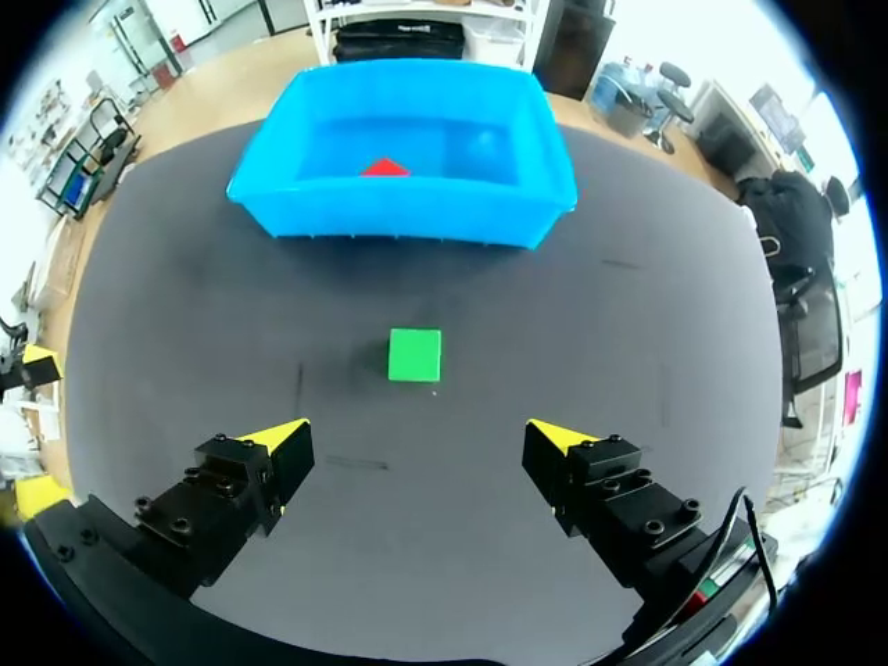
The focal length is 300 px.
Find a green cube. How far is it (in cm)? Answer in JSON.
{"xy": [414, 354], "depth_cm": 17.0}
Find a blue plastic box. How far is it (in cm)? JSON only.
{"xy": [404, 214], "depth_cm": 18.4}
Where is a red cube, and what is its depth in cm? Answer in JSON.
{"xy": [385, 167], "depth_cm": 19.6}
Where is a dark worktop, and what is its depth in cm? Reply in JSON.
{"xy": [625, 335], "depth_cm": 20.2}
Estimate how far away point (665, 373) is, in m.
0.194
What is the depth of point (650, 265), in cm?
21.8
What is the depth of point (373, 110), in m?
0.236
